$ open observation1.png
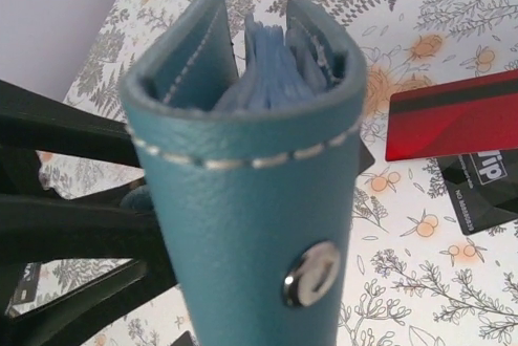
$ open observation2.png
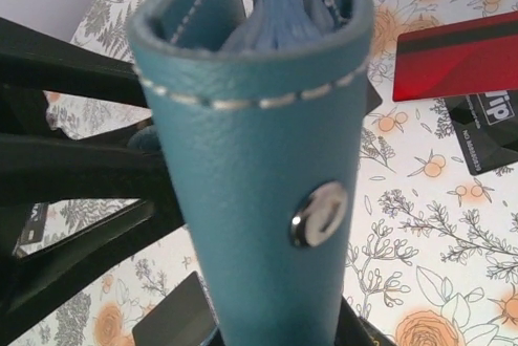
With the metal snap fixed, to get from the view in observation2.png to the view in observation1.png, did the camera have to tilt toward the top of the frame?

Yes.

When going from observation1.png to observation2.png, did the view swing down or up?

Down.

